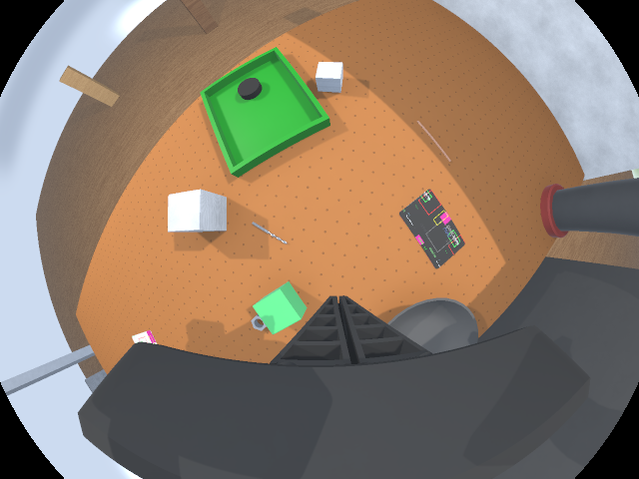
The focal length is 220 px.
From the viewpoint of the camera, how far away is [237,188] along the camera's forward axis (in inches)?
10.43

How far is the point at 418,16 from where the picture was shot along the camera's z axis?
0.738 feet

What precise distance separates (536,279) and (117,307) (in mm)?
1147

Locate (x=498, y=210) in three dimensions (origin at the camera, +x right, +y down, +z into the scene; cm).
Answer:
(24.9, -4.1, 22.8)

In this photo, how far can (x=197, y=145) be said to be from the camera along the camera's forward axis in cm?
27.1

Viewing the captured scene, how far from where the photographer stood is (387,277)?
24.8cm

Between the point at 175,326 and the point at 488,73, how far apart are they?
69.2cm

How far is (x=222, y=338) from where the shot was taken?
0.274 metres

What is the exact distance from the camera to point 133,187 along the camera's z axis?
289 millimetres

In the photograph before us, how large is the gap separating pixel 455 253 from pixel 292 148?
247 millimetres

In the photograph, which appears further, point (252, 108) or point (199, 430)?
point (252, 108)

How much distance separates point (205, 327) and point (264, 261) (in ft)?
0.482

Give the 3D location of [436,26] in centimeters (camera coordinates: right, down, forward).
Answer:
(22.0, -40.0, 22.2)

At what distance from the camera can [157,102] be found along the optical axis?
116.4cm

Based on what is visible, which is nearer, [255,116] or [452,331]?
[452,331]

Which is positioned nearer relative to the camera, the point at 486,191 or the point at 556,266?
the point at 486,191

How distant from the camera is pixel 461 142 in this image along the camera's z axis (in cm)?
23.2
